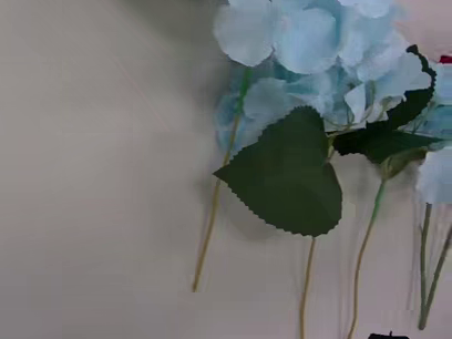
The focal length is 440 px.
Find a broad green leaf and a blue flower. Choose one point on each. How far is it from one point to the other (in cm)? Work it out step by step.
Broad green leaf: pixel (290, 175), depth ~ 27.8 cm
Blue flower: pixel (434, 181), depth ~ 34.6 cm
Offset across the image ~ 13.3 cm
Depth offset = 34.6 - 27.8 = 6.8 cm
Straight-line distance = sqrt(offset across the image**2 + depth offset**2) = sqrt(13.3**2 + 6.8**2) = 14.9 cm
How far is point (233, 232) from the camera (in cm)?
34.3
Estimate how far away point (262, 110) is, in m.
0.293
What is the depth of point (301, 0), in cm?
22.4
